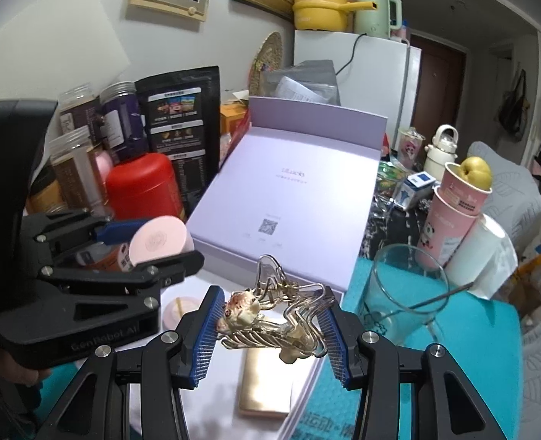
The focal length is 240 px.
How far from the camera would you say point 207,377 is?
199 mm

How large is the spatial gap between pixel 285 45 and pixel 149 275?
1.118 m

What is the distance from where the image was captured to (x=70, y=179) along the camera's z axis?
19.1 cm

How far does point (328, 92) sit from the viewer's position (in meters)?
0.452

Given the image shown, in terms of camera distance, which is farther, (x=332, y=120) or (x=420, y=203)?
(x=420, y=203)

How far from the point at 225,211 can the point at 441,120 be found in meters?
3.747

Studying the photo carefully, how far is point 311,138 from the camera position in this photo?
0.348 meters

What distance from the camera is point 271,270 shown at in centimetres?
11.4

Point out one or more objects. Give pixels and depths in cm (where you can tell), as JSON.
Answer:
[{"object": "flat gold case", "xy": [266, 385], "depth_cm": 16.6}, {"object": "paper roll", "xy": [481, 258]}, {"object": "pear", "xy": [477, 174]}, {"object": "pink compact", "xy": [159, 239], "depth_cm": 15.5}, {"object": "teal cloth", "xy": [474, 350]}, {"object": "stirrer", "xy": [439, 296], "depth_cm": 17.0}]

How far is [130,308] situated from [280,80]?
0.565 meters

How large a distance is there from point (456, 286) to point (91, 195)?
0.535 m

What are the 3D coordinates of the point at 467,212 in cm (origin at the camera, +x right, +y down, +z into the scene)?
(27.2, -1.4, 24.2)

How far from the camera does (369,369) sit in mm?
59

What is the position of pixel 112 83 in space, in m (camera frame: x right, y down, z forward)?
(-0.284, -0.249, 0.300)

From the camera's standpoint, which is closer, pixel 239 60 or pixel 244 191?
pixel 244 191

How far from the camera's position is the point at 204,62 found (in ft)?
1.717

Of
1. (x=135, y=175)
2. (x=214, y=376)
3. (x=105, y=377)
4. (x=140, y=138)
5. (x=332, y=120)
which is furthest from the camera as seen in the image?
(x=332, y=120)

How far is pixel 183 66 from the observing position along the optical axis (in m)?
0.467
